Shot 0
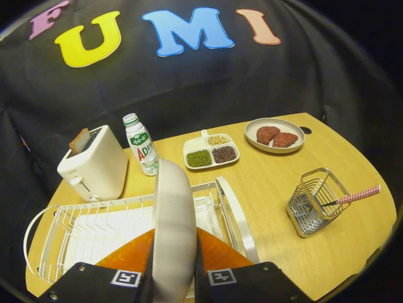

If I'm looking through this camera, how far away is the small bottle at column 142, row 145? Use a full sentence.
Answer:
From the viewpoint of this photo, the small bottle at column 142, row 145 is 38.2 centimetres away.
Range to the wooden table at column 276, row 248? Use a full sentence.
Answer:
The depth of the wooden table at column 276, row 248 is 20.4 centimetres.
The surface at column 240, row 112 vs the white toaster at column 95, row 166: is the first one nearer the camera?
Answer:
No.
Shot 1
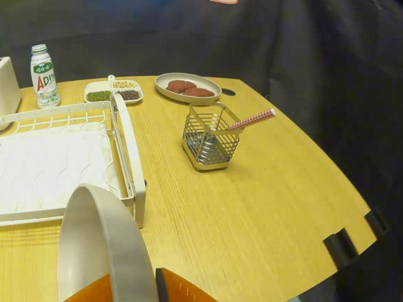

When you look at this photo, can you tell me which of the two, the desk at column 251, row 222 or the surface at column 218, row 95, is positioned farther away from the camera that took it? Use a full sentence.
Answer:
Of the desk at column 251, row 222 and the surface at column 218, row 95, the one farther from the camera is the surface at column 218, row 95.
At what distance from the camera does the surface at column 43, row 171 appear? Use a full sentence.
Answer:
The z-distance from the camera to the surface at column 43, row 171 is 31.0 centimetres.
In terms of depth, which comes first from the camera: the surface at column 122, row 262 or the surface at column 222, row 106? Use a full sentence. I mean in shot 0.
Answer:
Between the surface at column 222, row 106 and the surface at column 122, row 262, the nearer to the camera turns out to be the surface at column 122, row 262.
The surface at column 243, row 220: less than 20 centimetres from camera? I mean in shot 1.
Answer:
No.
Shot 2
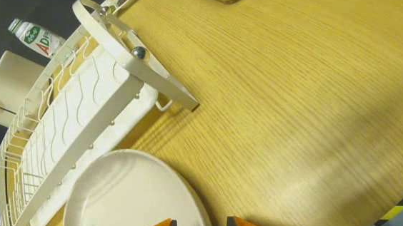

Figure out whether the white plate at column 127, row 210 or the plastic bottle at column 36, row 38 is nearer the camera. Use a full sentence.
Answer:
Of the plastic bottle at column 36, row 38 and the white plate at column 127, row 210, the lower depth value goes to the white plate.
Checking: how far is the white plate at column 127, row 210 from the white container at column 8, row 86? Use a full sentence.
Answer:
The estimated distance from the white container at column 8, row 86 to the white plate at column 127, row 210 is 40.1 centimetres.
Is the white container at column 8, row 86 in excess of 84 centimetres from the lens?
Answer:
No.
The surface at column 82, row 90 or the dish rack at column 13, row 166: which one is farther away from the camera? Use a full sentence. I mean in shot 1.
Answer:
Of the surface at column 82, row 90 and the dish rack at column 13, row 166, the one sitting further away is the surface at column 82, row 90.
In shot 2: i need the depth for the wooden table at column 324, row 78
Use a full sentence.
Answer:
The wooden table at column 324, row 78 appears at a camera distance of 16.1 centimetres.
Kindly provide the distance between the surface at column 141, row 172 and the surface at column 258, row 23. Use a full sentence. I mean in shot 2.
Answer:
The actual distance between the surface at column 141, row 172 and the surface at column 258, row 23 is close to 20.7 centimetres.
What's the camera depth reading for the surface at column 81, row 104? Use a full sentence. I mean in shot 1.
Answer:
In camera coordinates, the surface at column 81, row 104 has a depth of 36.7 centimetres.
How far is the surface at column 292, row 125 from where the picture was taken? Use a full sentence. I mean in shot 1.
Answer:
Seen from the camera, the surface at column 292, row 125 lies at a depth of 64.4 centimetres.
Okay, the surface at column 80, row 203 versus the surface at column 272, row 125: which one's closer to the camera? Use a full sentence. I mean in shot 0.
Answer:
Checking the surface at column 80, row 203 against the surface at column 272, row 125, the one with less depth is the surface at column 80, row 203.
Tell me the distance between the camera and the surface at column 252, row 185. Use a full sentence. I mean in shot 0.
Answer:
The depth of the surface at column 252, row 185 is 34.8 centimetres.
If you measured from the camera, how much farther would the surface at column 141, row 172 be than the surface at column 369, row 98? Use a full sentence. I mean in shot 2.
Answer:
The camera's distance to the surface at column 141, row 172 is greater than its distance to the surface at column 369, row 98 by 6.6 centimetres.
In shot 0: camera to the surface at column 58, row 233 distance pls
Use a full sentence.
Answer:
Measured from the camera, the surface at column 58, row 233 is 25.9 centimetres away.
